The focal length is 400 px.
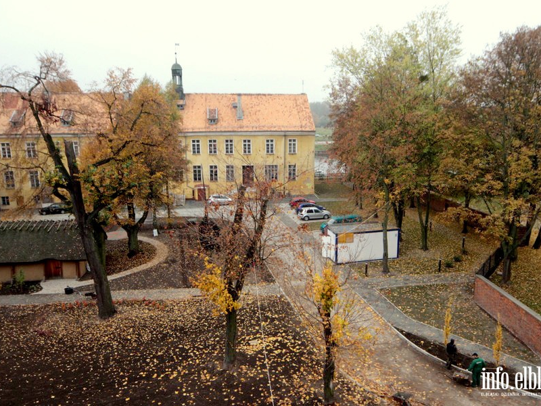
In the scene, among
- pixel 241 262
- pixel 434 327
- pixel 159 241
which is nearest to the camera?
pixel 241 262

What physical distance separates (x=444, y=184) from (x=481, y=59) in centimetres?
716

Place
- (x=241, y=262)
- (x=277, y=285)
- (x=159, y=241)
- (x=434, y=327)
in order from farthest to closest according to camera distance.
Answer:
(x=159, y=241) → (x=277, y=285) → (x=434, y=327) → (x=241, y=262)

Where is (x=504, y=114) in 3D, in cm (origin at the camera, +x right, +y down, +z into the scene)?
(1150, -438, 1910)

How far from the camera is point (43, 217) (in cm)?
3769

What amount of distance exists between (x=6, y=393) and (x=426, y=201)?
1349 inches

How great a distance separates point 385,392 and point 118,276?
1705 cm

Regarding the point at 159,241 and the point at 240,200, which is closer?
the point at 240,200

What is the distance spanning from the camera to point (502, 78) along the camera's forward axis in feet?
62.7

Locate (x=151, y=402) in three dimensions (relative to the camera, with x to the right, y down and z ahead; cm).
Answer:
(-348, 585, 1175)

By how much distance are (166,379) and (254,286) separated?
9022 millimetres

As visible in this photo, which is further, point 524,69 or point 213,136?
point 213,136

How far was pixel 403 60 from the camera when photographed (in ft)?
85.4

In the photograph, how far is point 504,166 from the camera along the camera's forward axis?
64.5ft

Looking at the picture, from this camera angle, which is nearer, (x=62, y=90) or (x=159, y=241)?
(x=62, y=90)

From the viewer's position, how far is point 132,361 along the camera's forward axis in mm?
14154

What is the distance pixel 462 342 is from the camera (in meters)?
15.5

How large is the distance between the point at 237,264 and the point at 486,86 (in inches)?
620

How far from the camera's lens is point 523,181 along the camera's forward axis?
748 inches

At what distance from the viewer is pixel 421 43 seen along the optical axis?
1062 inches

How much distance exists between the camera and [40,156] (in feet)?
104

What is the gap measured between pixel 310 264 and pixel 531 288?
49.7 feet

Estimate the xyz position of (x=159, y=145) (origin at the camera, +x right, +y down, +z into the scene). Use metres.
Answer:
(-5.45, -2.86, 19.75)
